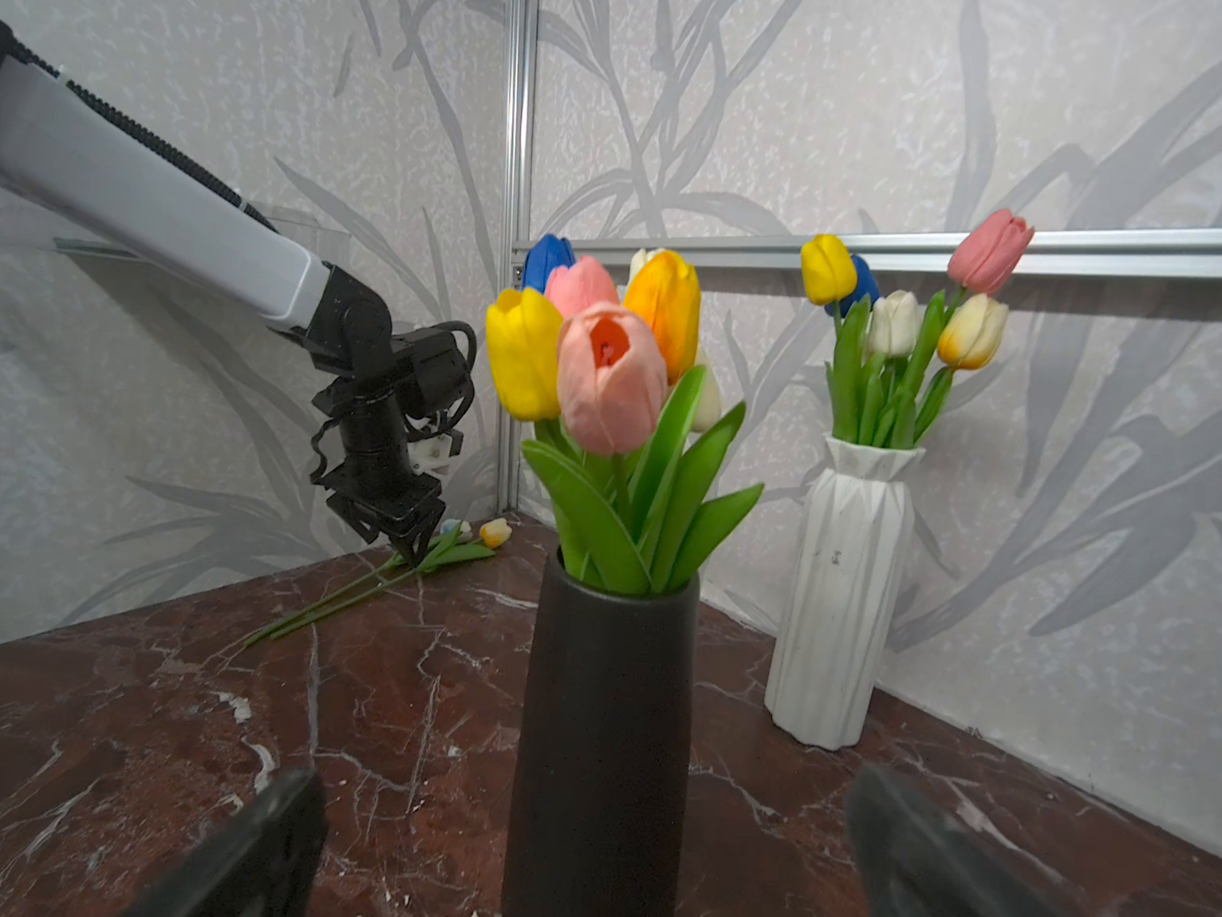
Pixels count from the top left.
**Question:** If an outpainting tool extended the scene outward past the black vase at (603, 756), away from the white vase at (858, 513), which border would grow, left or right?
**Answer:** Left.

**Question:** With a barrier placed midway between the white vase at (858, 513) and the black vase at (603, 756), which side of it in the image, left or right, would the arm reach to grab the black vase at (603, 756)?
**Answer:** Left.

**Question:** In a depth map where nearer surfaces are rendered brighter, which of the black vase at (603, 756) or the white vase at (858, 513) would appear darker?
**Answer:** The white vase.

**Question:** Suppose a laser rangefinder on the camera measures both. Which reflection returns later, the black vase at (603, 756) or the white vase at (858, 513)?
**Answer:** The white vase.

